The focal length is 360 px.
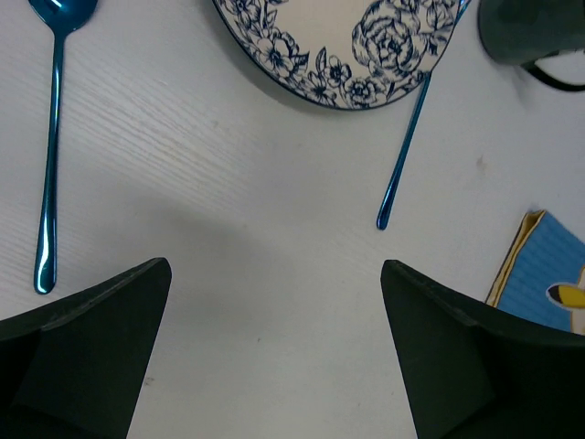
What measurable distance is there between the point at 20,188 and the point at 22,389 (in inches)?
7.12

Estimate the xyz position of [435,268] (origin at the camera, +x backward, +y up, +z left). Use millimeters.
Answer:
(-349, -42, -144)

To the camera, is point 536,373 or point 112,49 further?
point 112,49

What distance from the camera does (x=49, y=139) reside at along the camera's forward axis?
0.207m

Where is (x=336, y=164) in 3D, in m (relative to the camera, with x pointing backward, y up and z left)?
(-0.288, 0.049, -0.039)

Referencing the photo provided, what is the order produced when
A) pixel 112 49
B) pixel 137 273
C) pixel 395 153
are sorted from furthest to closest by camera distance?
pixel 395 153
pixel 112 49
pixel 137 273

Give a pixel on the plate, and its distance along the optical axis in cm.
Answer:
(348, 47), 26.9 cm

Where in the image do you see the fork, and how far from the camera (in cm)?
[404,153], 31.2 cm

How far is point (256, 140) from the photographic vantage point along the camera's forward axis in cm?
25.9

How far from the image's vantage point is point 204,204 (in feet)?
0.821

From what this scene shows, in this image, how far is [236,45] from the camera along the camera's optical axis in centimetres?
24.4

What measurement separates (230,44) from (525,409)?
0.251 metres

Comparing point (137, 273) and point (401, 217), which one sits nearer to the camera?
point (137, 273)

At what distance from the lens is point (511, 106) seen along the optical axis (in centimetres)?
36.2

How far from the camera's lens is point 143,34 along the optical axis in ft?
0.722

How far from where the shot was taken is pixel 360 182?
0.300m

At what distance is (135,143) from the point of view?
0.227 meters

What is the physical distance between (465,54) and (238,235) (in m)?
0.269

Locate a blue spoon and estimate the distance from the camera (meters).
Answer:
(51, 155), 0.208 meters

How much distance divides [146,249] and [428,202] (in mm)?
247
